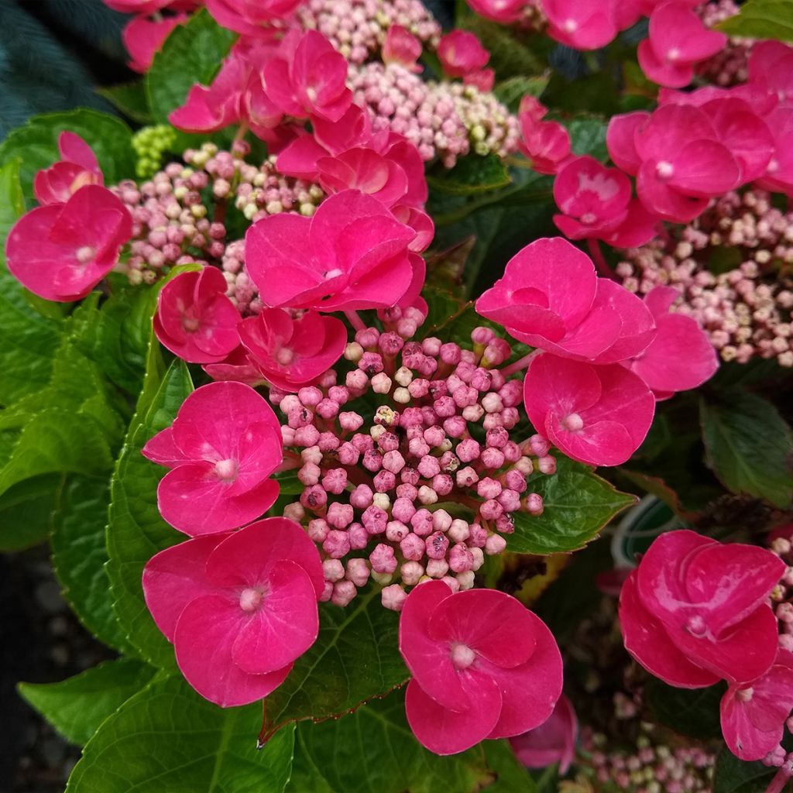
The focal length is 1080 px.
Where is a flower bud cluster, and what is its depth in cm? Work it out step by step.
Pixel: (410, 461)
Opposite edges: (382, 601), (439, 339)
Size in the image = sqrt((439 - 382)^2 + (601 - 339)^2) = 268 px
Physical size: about 7.0 cm
Depth = focal length * physical size / size in the image = 1080 * 7.0 / 268 = 28.2 cm
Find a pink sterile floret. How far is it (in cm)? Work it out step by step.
Pixel: (238, 606)
Opposite edges: (190, 684), (290, 521)
Size in the image = sqrt((290 - 190)^2 + (684 - 521)^2) = 191 px
Physical size: about 4.6 cm
Depth = focal length * physical size / size in the image = 1080 * 4.6 / 191 = 26.0 cm
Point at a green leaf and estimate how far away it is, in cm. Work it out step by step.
Pixel: (142, 509)
Opposite edges: (142, 657), (156, 342)
Size in the image = sqrt((156 - 142)^2 + (657 - 342)^2) = 315 px
Physical size: about 8.7 cm
Depth = focal length * physical size / size in the image = 1080 * 8.7 / 315 = 29.8 cm
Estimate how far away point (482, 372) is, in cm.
28.5
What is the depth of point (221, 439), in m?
0.27
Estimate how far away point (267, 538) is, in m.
0.26
